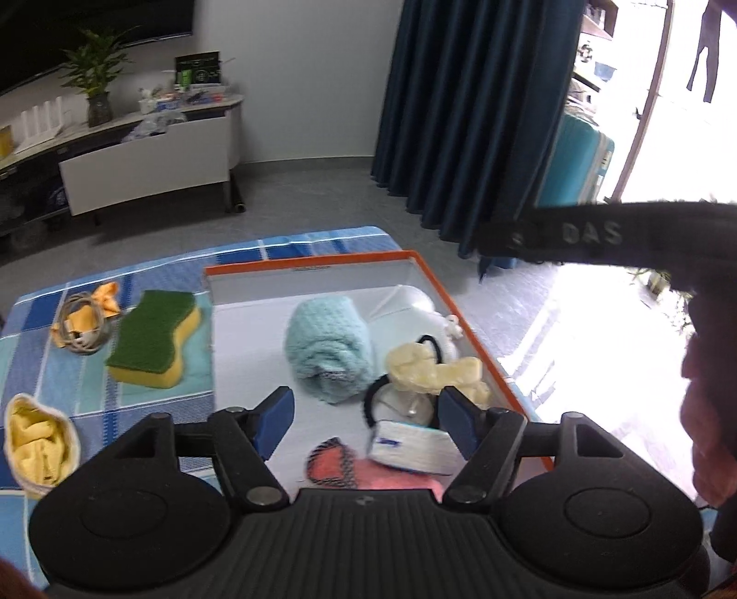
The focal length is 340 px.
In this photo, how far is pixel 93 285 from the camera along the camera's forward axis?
34.2cm

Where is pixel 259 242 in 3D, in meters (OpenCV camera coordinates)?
(-0.144, -0.097, 0.440)

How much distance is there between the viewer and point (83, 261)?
0.93 metres

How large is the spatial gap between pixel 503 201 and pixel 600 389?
0.66 metres

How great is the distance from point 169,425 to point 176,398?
21.4 cm

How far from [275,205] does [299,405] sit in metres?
1.23

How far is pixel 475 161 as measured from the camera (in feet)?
3.45

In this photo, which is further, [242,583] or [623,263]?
[623,263]

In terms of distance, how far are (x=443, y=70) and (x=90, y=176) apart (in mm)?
1284

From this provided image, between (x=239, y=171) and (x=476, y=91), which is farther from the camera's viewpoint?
(x=239, y=171)

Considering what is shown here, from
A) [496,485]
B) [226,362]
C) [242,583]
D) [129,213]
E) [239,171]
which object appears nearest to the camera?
[242,583]

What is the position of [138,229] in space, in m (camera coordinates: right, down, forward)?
(-0.897, -0.334, 1.104)

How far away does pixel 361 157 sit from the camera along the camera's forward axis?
1.71m

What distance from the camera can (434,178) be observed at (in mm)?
1214

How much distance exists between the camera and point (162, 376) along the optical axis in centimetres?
25.2

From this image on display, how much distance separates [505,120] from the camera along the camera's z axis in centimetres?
87.1

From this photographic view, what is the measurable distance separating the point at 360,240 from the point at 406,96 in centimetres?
118.5

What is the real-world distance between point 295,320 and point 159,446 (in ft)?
0.62

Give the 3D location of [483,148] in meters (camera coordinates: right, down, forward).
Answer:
(0.394, -0.561, 1.014)

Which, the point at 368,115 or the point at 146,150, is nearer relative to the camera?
the point at 146,150

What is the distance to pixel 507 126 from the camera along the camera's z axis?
34.80 inches

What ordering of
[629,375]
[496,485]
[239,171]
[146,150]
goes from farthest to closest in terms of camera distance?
[239,171], [629,375], [146,150], [496,485]

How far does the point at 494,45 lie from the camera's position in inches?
30.55
